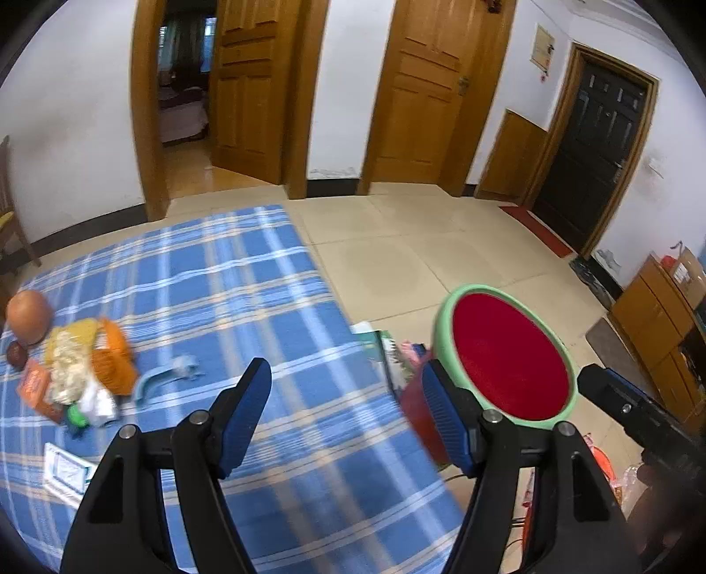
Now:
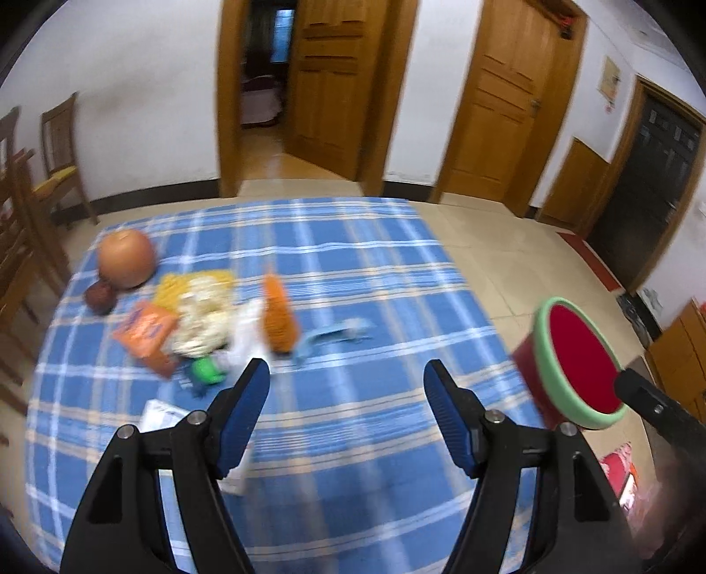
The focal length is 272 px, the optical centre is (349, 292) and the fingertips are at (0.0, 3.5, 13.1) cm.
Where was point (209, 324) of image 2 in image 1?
[68, 376]
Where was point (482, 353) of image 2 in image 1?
[339, 378]
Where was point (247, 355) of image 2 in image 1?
[96, 402]
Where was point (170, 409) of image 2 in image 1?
[57, 450]
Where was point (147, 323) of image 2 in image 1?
[33, 378]
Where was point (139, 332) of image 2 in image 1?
[29, 387]
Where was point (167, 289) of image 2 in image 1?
[51, 344]
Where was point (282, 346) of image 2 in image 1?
[119, 392]
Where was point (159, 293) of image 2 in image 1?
[48, 347]
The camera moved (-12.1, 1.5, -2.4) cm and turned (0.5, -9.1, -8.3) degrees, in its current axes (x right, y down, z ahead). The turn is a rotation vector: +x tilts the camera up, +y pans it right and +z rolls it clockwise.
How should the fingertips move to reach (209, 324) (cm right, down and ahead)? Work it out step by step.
Match in image 1: (68, 376)
Lens distortion: too large to triangulate
Depth by eye ≈ 18.9 cm
Right of the camera ≈ -10.9 cm
Down from the camera ≈ 2.5 cm
From the fingertips = (right, down, depth) - fingertips = (-10.9, 2.5, 18.9) - (0.0, 3.5, 13.1) = (-10.9, -1.0, 5.8) cm
Is that point where the fingertips would close? no
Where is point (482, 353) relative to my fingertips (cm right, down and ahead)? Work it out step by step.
Match in image 1: (339, 378)
Lens distortion: too large to triangulate
Depth by eye ≈ 25.1 cm
Right of the camera ≈ 13.7 cm
Down from the camera ≈ 6.3 cm
From the fingertips = (right, down, depth) - fingertips = (13.7, 6.3, 25.1) - (0.0, 3.5, 13.1) = (13.7, 2.8, 12.0) cm
Is that point where the fingertips would close? no
